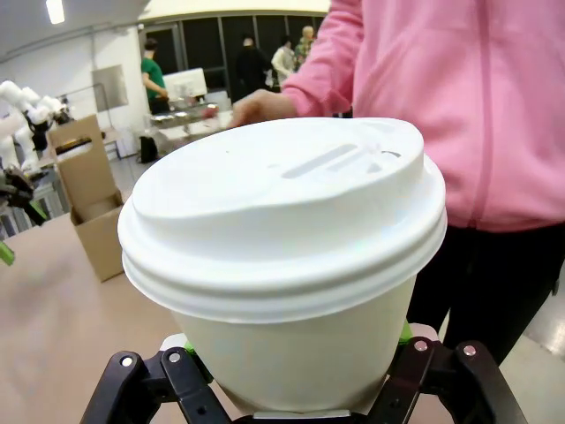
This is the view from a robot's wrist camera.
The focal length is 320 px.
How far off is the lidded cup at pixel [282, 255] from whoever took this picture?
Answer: 6 cm.
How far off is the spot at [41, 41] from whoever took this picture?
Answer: 392 cm.
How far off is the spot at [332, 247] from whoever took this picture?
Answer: 6 cm.
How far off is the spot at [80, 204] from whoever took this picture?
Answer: 45 cm.
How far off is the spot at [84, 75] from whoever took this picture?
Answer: 482 cm.
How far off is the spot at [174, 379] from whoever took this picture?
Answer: 9 cm.
